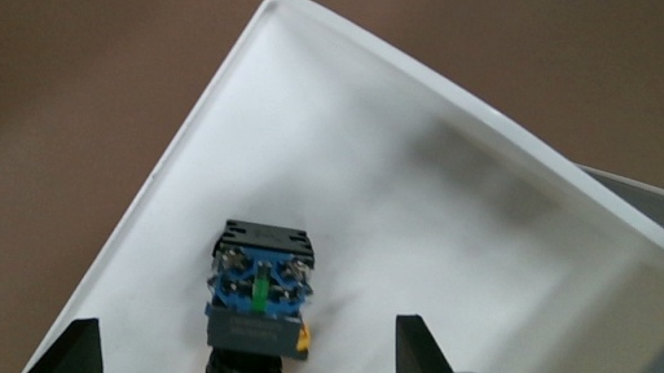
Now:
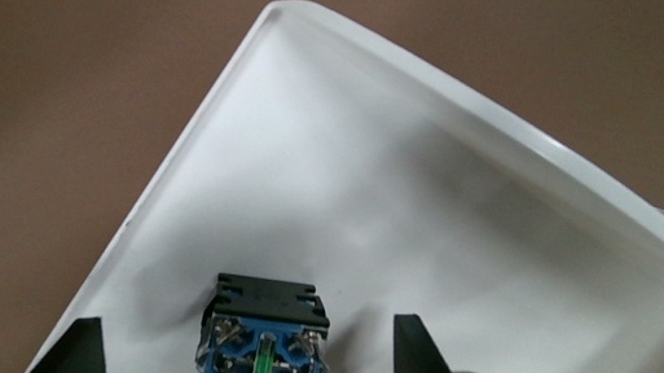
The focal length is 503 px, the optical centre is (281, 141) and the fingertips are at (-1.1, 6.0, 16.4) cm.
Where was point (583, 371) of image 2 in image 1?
[537, 308]
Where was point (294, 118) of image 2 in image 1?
[293, 98]
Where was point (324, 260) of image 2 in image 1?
[316, 212]
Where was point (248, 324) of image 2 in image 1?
[248, 252]
